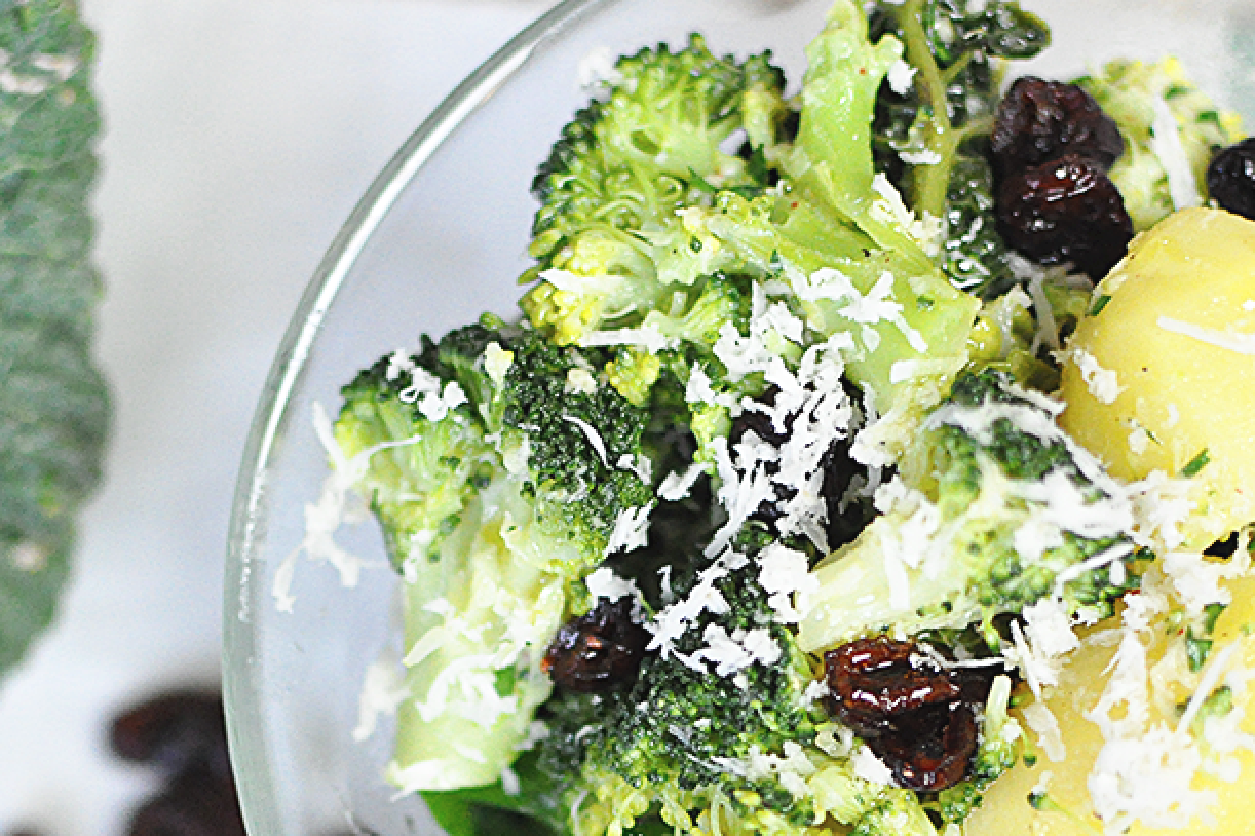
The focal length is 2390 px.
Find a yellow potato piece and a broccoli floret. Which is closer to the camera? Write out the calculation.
Yellow potato piece: at (1200, 795), depth ≈ 19.1 cm
Broccoli floret: at (487, 526), depth ≈ 21.5 cm
Compare the depths: 19.1 < 21.5
Closer: yellow potato piece
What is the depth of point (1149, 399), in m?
0.194
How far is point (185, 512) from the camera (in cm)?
29.0
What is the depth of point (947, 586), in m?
0.194
